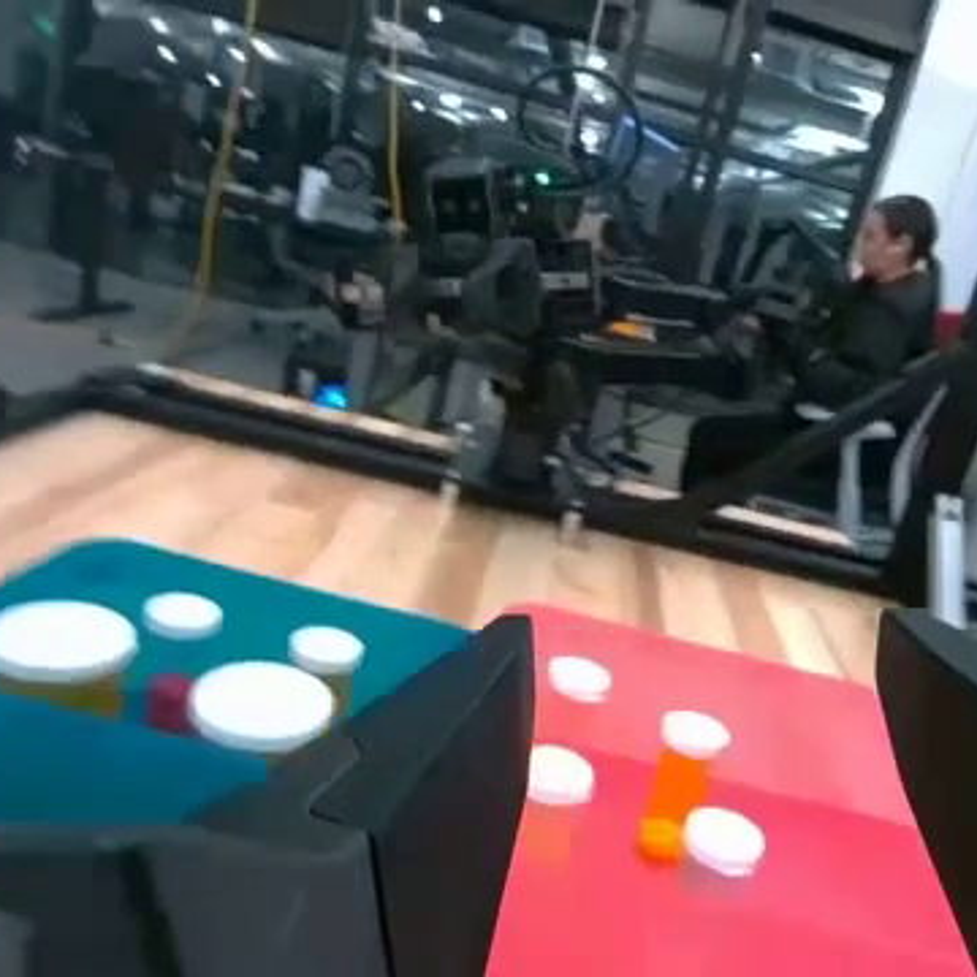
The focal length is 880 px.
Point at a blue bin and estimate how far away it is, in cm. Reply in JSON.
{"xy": [12, 761], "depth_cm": 28.4}
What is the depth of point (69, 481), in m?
0.604
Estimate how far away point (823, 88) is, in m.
3.583
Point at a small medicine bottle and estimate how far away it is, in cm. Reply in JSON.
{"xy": [696, 736], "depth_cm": 38.0}
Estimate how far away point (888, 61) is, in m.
3.579
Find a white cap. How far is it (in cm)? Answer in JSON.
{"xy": [55, 641], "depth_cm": 30.1}
